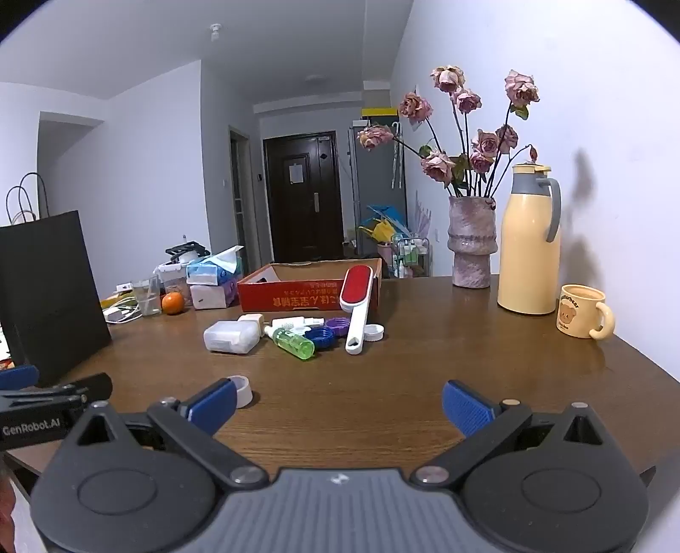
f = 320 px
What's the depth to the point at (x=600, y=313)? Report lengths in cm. around 43.1 centimetres
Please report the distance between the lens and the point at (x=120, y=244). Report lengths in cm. around 284.6 centimetres
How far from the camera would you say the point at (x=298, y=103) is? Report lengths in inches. around 161.5 inches
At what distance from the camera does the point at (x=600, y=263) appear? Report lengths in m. around 0.535 metres
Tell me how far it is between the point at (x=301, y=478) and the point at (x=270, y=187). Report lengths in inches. around 206.3 inches
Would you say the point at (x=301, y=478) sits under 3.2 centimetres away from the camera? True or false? false
